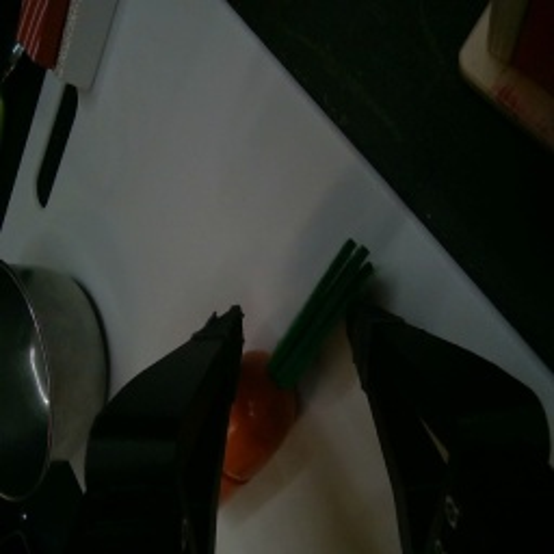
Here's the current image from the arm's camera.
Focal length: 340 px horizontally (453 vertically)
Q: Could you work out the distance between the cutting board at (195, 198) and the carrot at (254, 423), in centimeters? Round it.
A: 10 centimetres
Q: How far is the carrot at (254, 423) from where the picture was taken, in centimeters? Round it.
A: 14 centimetres
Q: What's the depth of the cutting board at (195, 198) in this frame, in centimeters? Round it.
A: 19 centimetres
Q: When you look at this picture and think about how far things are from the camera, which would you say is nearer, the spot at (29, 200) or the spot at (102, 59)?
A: the spot at (102, 59)
